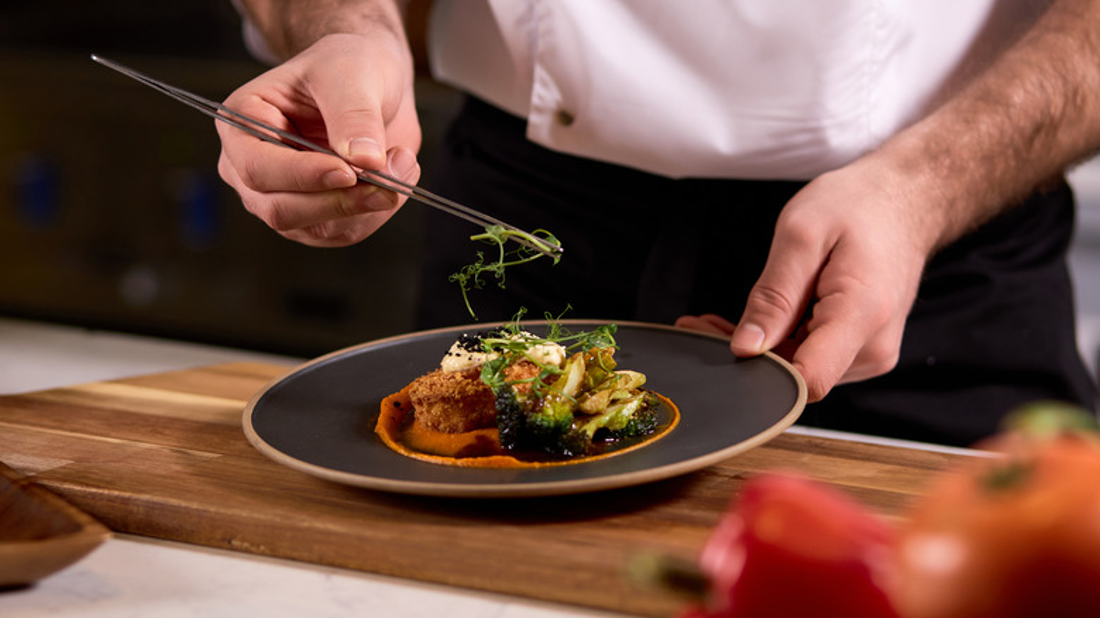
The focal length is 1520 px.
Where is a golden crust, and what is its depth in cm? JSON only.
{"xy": [461, 398], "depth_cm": 73.7}
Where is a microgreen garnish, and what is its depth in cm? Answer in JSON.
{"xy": [525, 340], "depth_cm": 76.3}
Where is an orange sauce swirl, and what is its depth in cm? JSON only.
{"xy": [484, 440], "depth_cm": 72.0}
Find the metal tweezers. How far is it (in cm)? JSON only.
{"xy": [303, 143], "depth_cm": 71.5}
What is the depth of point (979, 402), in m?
0.937
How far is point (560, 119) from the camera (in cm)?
91.0
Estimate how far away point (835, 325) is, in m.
0.754
